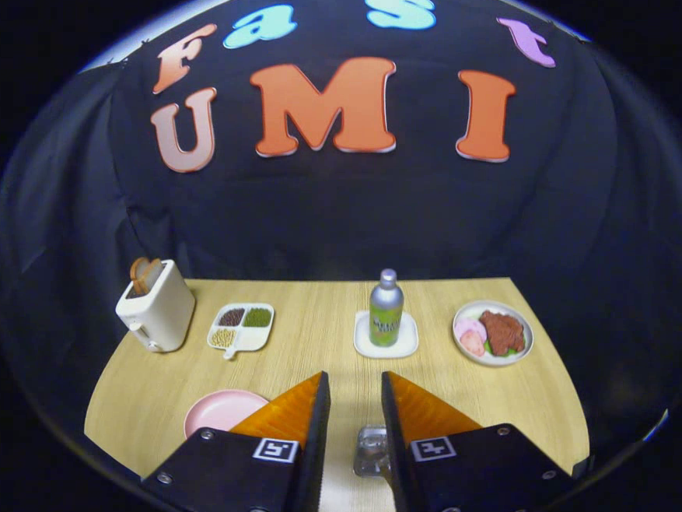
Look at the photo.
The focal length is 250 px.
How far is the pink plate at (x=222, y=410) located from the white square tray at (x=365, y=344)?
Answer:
I'd say 333 mm.
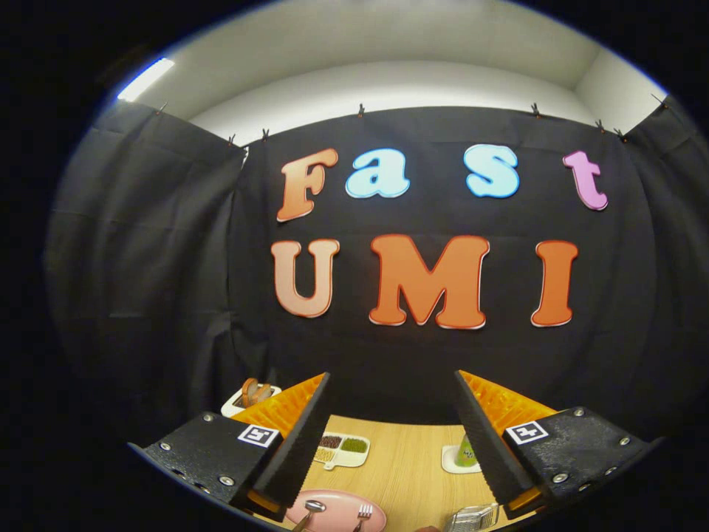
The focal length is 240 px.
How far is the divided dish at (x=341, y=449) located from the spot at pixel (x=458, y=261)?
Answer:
I'd say 710 mm.
